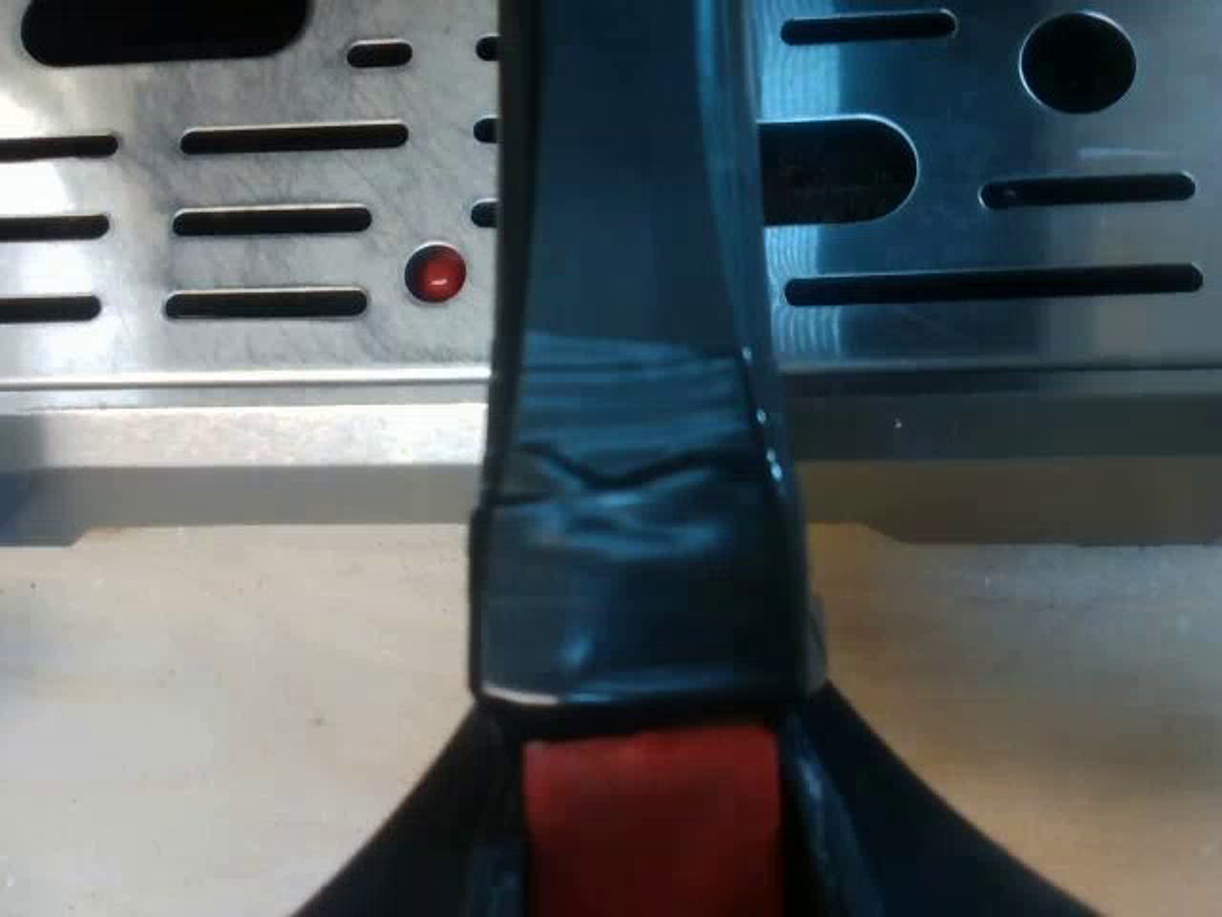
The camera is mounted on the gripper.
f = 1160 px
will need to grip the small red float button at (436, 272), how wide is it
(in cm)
~1.1 centimetres
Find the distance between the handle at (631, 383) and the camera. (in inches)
~3.6 inches
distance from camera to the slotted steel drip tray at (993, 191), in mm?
~196 millimetres
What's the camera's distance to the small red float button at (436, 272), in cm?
~20.6 centimetres
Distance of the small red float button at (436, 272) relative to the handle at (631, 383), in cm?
~12.4 centimetres
